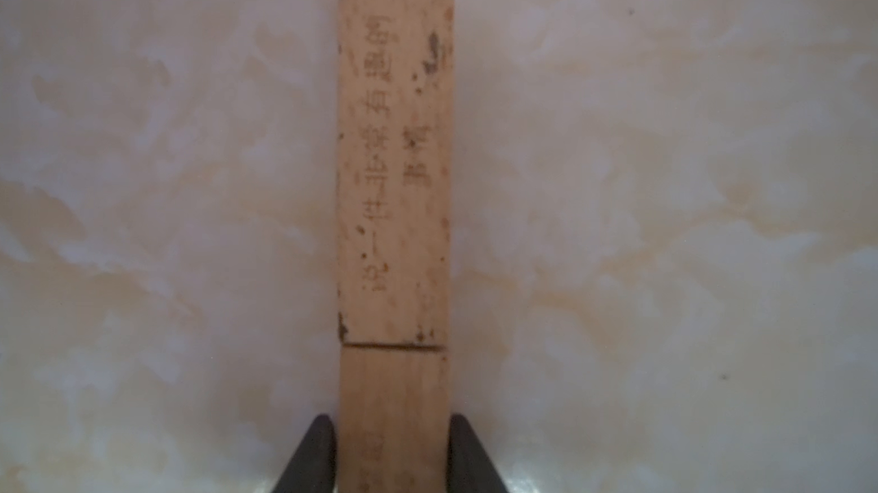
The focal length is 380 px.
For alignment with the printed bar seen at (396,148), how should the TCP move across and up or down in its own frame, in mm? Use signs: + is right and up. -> (1, 65)
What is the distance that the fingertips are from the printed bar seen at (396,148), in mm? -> 66
